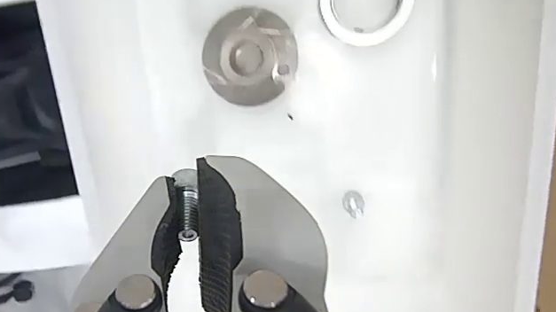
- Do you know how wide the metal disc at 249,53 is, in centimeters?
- about 5.5 cm
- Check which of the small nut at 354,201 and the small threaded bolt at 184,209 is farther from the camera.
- the small nut
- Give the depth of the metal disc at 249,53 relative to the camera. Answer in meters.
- about 0.236 m
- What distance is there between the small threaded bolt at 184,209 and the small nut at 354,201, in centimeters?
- about 17.2 cm
